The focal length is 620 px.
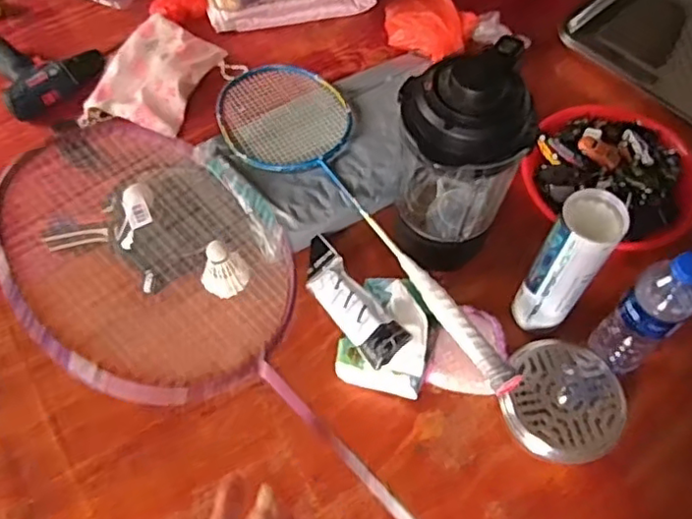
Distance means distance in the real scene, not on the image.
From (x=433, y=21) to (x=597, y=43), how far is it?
28.3 centimetres

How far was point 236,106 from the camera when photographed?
96.5 cm

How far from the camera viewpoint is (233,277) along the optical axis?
82.0 cm

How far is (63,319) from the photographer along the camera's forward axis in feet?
2.504

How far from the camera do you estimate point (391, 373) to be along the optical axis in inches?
28.39

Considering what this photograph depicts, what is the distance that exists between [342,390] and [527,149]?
36.0 centimetres

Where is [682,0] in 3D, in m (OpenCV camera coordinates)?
(0.584, -0.450, 1.072)

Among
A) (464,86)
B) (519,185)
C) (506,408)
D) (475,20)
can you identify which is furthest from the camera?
(475,20)

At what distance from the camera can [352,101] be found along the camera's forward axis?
3.205ft

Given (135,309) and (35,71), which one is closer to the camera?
(135,309)

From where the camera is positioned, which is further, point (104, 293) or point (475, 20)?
point (475, 20)

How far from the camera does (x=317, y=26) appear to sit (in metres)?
1.100

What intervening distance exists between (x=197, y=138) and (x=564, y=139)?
0.556 m

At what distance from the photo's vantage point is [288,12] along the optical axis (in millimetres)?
1070

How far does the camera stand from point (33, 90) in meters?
0.958

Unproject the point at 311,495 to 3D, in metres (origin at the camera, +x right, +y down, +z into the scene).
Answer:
(-0.040, 0.271, 0.707)

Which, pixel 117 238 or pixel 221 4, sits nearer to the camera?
pixel 117 238

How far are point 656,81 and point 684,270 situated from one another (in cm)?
54.1

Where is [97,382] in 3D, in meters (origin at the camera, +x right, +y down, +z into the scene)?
(-0.166, 0.083, 0.414)

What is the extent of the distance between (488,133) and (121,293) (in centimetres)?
50.3

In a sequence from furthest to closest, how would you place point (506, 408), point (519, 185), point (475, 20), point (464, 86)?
point (475, 20) > point (519, 185) > point (506, 408) > point (464, 86)

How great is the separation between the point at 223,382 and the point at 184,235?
1.401 feet

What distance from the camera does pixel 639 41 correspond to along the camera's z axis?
1.055m
